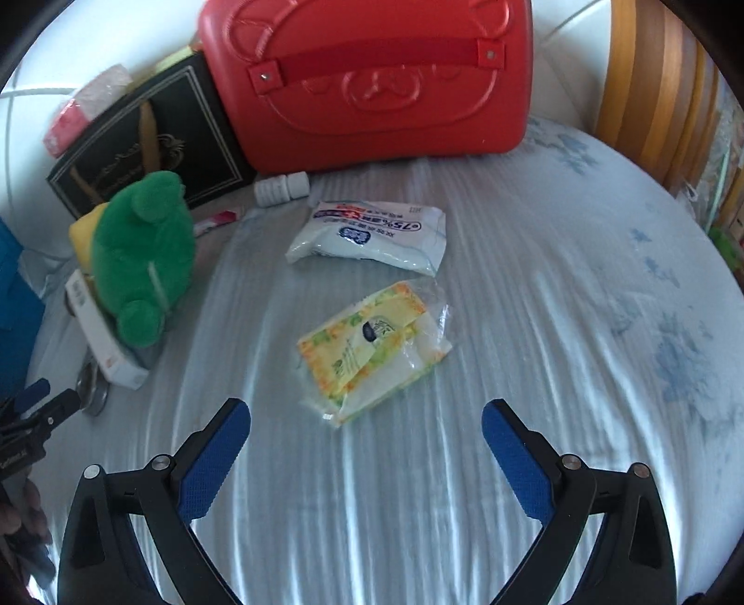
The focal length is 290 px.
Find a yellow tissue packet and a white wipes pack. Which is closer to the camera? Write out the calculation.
Yellow tissue packet: at (372, 344), depth ≈ 14.8 cm
White wipes pack: at (372, 232), depth ≈ 18.0 cm
Compare the depths: 14.8 < 18.0
Answer: yellow tissue packet
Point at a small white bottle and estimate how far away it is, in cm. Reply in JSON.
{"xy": [281, 188], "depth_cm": 23.9}
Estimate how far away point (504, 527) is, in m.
0.101
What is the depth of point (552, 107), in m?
0.341
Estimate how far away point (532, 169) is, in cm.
23.6
